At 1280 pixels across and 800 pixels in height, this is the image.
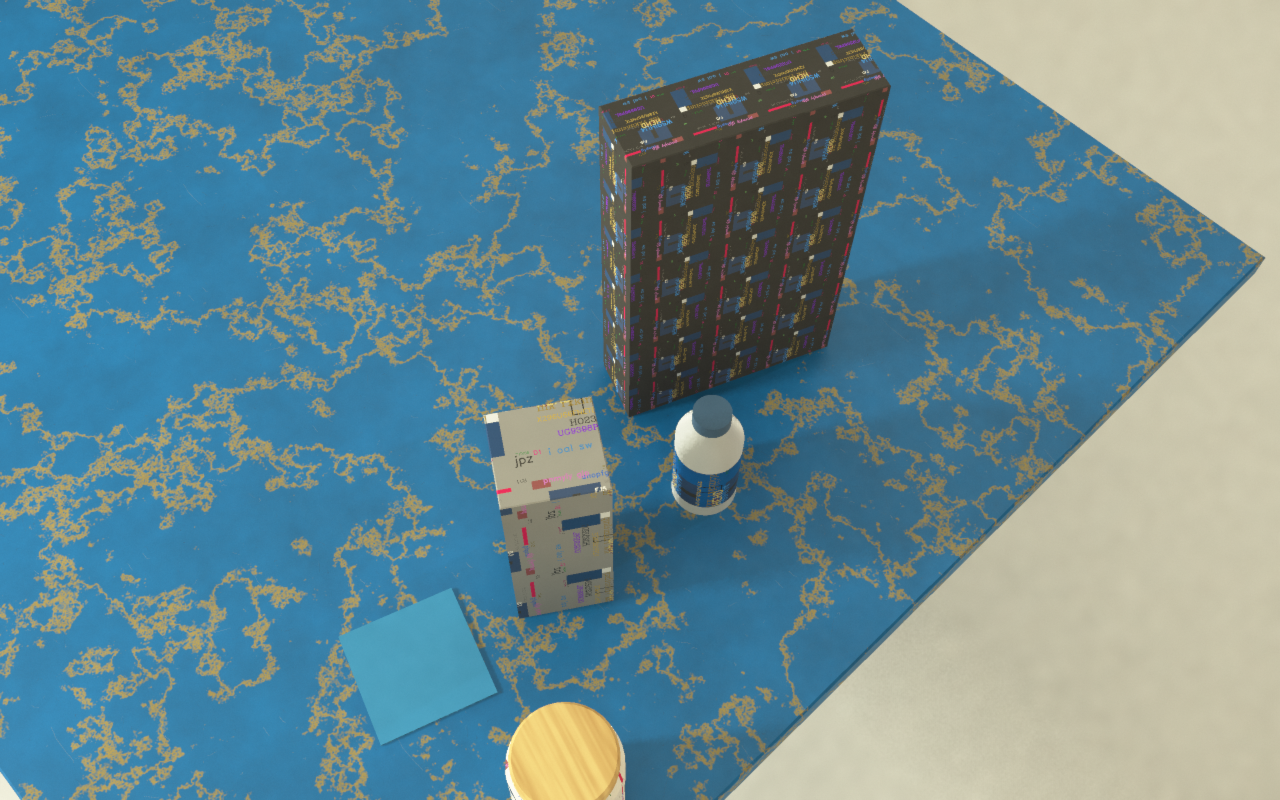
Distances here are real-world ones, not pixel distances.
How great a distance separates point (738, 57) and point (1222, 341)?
40.42 inches

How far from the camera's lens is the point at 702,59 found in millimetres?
1359

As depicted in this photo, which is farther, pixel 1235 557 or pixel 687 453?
pixel 1235 557

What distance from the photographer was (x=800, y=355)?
118.5cm

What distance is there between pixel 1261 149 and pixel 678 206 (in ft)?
5.30

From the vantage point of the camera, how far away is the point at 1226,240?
1255 millimetres

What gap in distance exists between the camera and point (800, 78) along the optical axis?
911mm

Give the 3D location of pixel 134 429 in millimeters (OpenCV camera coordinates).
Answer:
(-423, 25, 1142)

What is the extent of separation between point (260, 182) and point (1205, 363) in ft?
4.54

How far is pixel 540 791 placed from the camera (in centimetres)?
87.4

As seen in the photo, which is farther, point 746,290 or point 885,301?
point 885,301

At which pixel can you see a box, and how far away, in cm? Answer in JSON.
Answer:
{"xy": [554, 504], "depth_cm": 90.2}

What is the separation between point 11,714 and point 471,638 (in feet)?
1.13

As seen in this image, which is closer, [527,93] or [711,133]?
[711,133]

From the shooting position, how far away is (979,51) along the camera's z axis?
2289 millimetres

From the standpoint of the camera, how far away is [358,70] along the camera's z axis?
1346 millimetres

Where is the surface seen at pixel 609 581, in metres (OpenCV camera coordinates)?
(-0.023, 0.138, 1.035)

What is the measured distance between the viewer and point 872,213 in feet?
4.15
